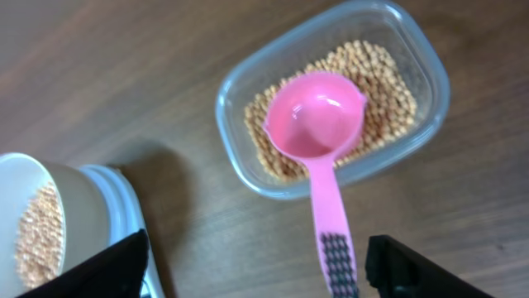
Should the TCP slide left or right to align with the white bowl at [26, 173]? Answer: Easy: left.
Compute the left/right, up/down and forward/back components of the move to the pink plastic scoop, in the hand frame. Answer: Should be 4.1 cm right, 0.5 cm up and 12.7 cm forward.
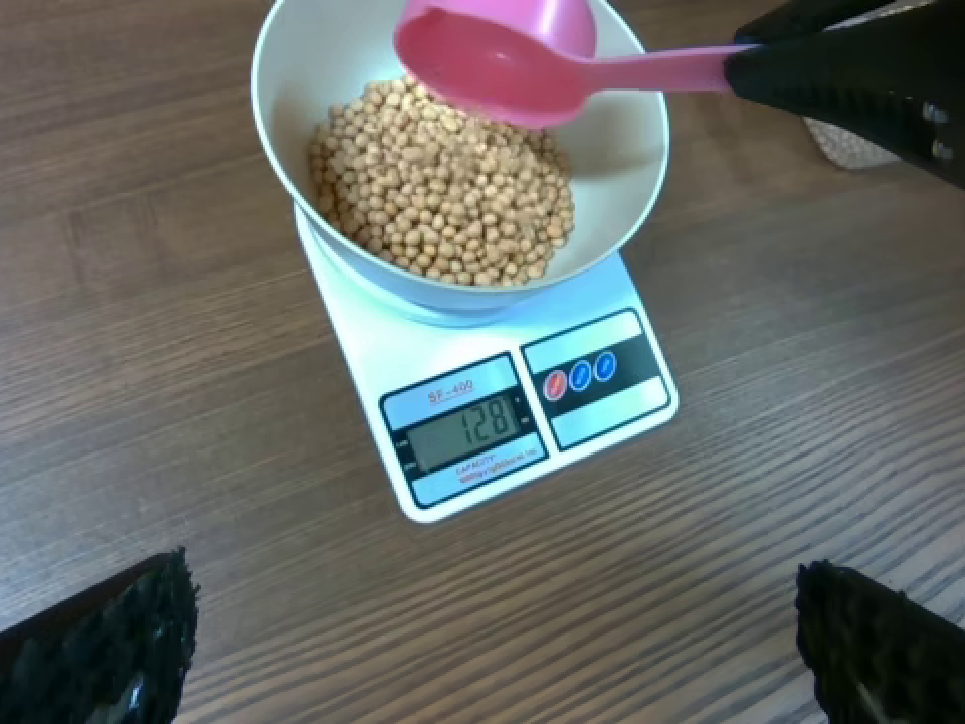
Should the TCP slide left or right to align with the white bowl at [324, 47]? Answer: Easy: left.
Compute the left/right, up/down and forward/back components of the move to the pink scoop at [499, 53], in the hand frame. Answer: Should be 0.5 cm left, 6.9 cm up and 18.9 cm forward.
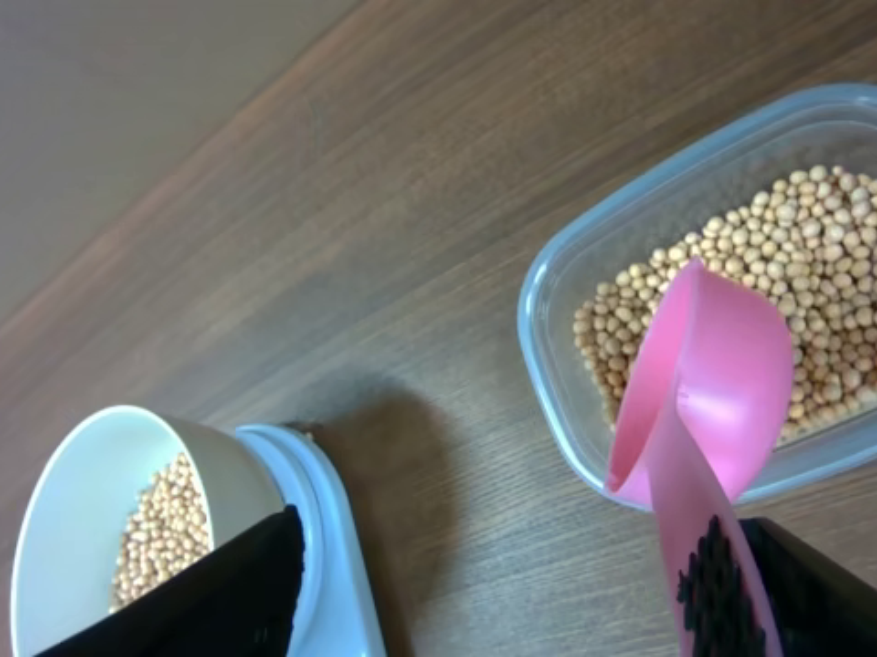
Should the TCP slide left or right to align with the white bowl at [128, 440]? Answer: Easy: left.
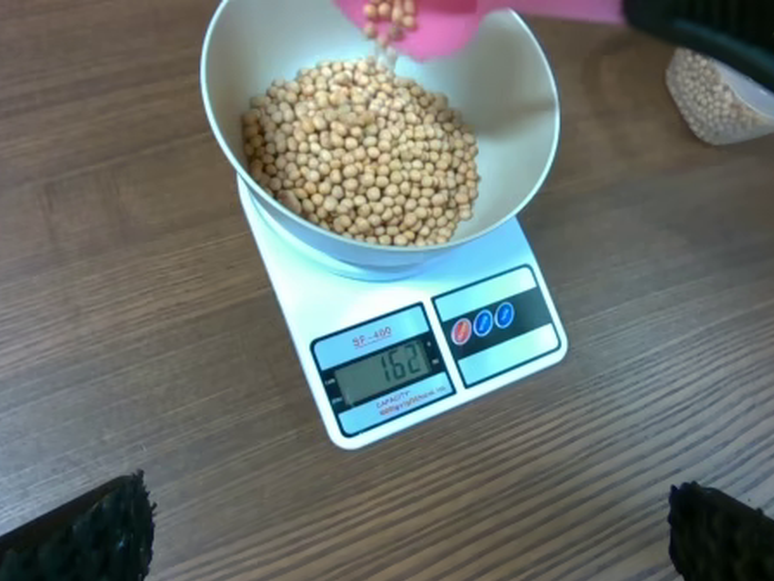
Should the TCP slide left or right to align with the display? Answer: Easy: left.
